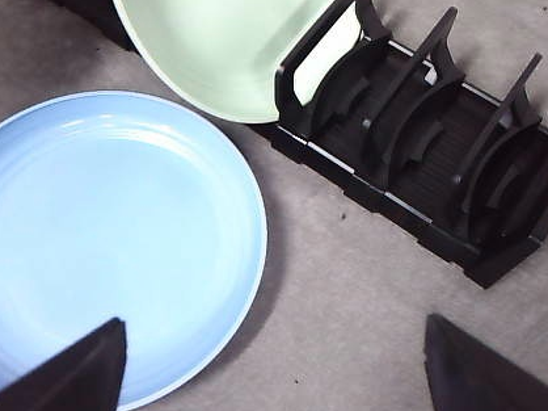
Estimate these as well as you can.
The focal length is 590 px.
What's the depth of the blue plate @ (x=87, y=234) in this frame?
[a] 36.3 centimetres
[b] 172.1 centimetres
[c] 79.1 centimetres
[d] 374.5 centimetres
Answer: a
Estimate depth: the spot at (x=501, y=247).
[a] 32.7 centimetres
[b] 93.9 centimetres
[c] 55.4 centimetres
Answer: a
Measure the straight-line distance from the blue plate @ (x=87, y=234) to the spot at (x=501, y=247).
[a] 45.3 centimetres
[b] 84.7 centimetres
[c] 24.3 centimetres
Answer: c
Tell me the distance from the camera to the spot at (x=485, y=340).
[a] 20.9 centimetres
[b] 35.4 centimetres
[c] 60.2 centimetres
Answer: b
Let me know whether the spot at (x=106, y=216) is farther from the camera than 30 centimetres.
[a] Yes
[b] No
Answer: a
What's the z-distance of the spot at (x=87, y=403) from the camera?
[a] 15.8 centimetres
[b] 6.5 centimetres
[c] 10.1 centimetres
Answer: c
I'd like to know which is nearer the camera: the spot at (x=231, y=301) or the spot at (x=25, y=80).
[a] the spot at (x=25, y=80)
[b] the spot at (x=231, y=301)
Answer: b
